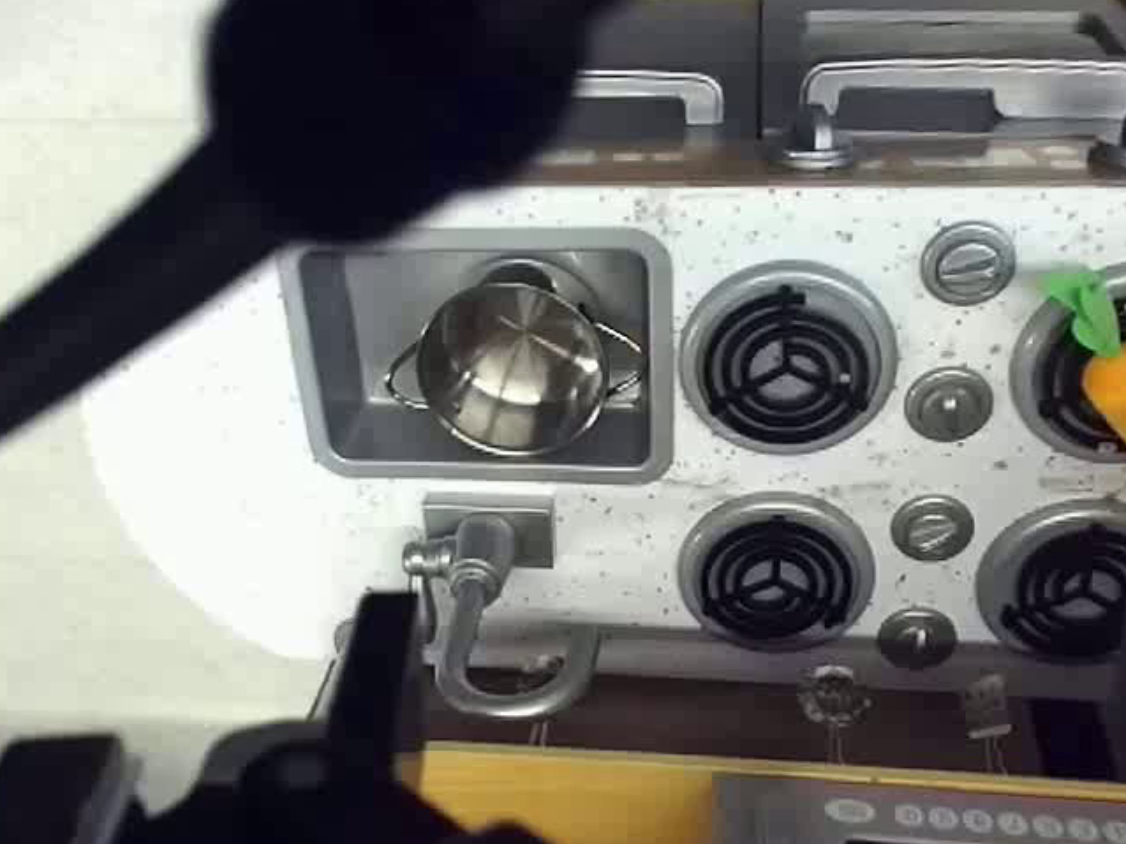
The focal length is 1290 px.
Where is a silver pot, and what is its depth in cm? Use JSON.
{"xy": [511, 372], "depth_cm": 83.1}
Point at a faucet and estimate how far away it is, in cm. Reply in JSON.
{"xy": [434, 552], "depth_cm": 93.3}
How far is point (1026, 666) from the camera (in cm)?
90.1
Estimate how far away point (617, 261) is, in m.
0.797
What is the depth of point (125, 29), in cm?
117.1
